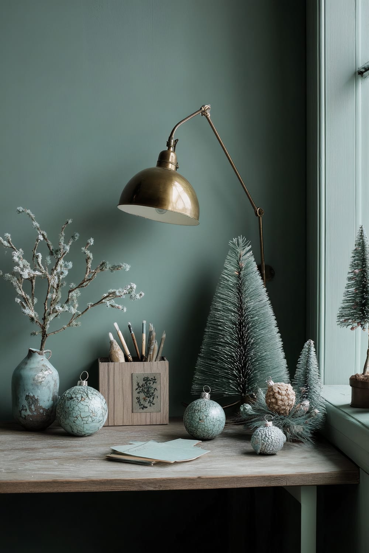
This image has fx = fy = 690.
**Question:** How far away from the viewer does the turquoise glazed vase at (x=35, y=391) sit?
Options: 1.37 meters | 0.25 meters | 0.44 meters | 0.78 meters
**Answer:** 1.37 meters

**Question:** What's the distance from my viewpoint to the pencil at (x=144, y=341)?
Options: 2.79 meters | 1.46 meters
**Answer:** 1.46 meters

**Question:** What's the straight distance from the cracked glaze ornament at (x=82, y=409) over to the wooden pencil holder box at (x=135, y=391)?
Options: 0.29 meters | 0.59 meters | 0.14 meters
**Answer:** 0.14 meters

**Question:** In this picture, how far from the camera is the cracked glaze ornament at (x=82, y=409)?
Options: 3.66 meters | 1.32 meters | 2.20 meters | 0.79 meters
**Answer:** 1.32 meters

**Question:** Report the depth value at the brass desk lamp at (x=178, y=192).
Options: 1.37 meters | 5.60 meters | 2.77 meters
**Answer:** 1.37 meters

